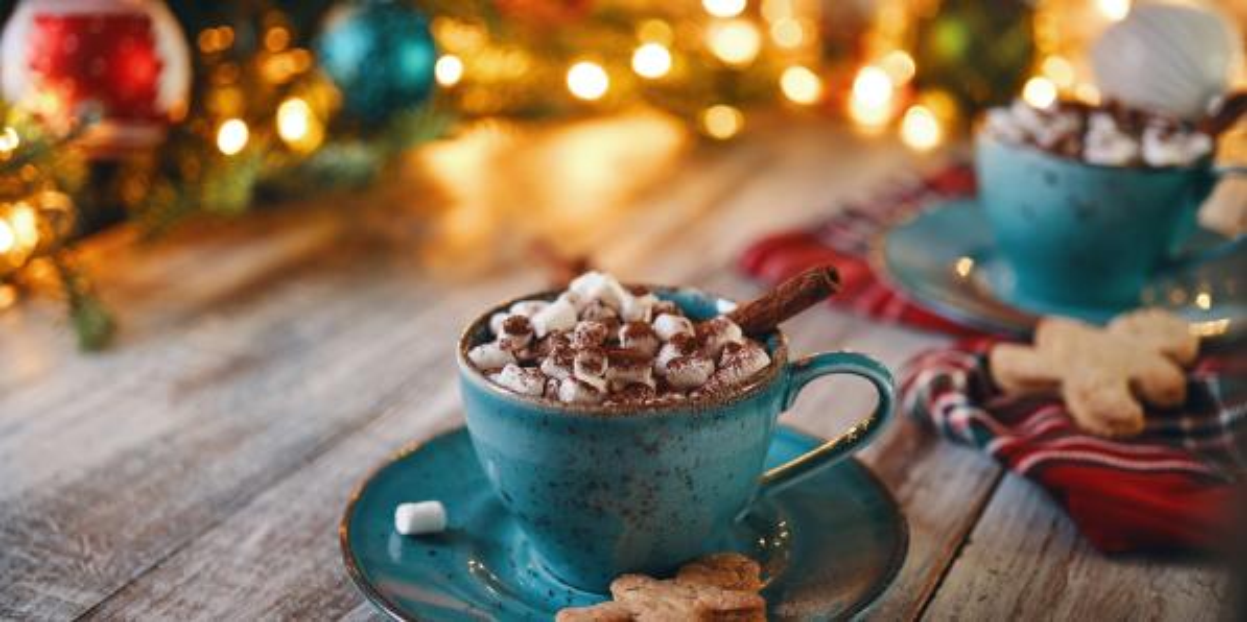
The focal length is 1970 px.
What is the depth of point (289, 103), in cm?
91.0
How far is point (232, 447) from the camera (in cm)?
67.1
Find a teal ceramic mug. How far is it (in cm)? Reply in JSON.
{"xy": [646, 458], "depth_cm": 52.8}
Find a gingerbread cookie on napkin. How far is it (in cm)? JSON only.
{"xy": [1103, 368], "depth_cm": 67.0}
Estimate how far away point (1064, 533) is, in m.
0.623
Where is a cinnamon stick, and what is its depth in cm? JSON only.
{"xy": [786, 299], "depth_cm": 56.4}
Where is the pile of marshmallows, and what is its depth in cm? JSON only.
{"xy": [613, 347], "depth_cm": 55.2}
